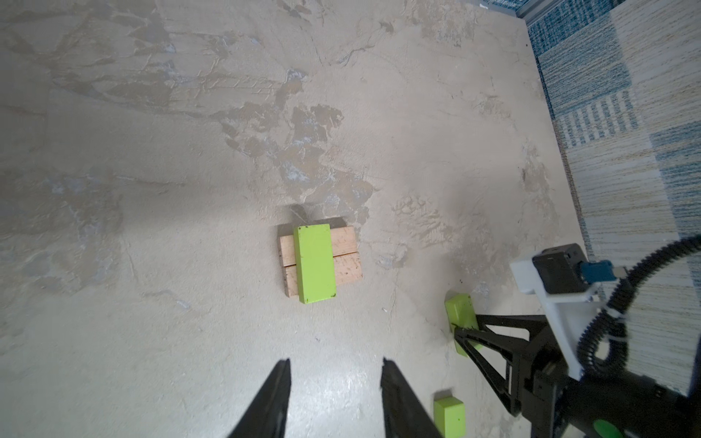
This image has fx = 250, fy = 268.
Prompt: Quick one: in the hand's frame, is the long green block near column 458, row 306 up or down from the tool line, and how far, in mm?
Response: 137 down

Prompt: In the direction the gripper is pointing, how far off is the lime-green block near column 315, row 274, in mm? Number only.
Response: 103

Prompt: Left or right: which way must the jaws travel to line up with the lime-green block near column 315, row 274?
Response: left

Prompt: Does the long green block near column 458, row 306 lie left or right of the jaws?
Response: right

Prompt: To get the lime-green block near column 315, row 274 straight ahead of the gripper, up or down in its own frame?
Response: down

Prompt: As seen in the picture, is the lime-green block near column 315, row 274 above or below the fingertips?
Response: above

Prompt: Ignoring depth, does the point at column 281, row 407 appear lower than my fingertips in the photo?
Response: yes

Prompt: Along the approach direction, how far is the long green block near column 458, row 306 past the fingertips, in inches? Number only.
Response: 5.9

